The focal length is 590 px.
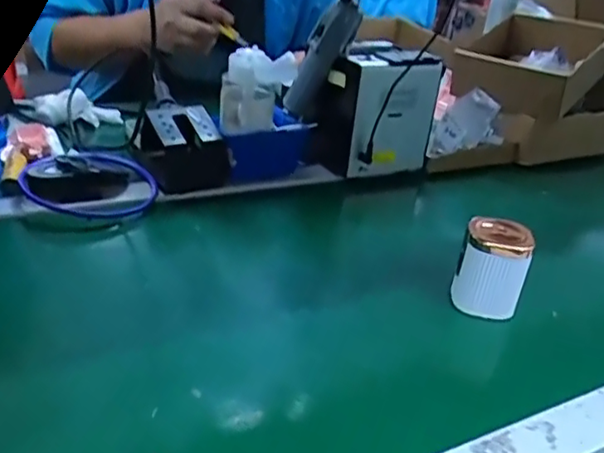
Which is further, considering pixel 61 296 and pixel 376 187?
pixel 376 187

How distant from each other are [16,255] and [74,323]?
9.8 centimetres

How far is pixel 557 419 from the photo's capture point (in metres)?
0.40

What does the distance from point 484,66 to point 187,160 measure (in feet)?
1.61

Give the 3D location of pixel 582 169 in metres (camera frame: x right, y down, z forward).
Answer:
(0.437, -0.089, 0.925)

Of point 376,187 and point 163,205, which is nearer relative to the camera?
point 163,205

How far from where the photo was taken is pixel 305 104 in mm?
768

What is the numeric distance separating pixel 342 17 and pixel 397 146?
7.27 inches

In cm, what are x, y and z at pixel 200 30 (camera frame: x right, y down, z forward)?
(-16.0, -30.9, 93.6)

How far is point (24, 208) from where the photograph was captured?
0.60 metres

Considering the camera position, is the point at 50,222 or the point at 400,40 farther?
the point at 400,40

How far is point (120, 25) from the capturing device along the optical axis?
3.484 feet

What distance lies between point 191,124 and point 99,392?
328 millimetres

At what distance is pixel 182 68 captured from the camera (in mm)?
1003

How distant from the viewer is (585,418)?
400 millimetres

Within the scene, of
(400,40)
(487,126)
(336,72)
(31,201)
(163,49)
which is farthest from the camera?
(400,40)

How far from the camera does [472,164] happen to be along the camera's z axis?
82.2 cm

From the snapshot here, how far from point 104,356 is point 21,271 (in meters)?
0.13

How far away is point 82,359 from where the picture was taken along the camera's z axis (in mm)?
683

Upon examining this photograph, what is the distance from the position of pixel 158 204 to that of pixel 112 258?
79mm

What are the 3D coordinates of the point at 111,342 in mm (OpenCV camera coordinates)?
(-218, 132, 680)

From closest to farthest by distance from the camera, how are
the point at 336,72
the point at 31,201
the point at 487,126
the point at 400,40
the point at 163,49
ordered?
the point at 31,201, the point at 336,72, the point at 487,126, the point at 163,49, the point at 400,40

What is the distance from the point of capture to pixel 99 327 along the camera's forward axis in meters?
0.67
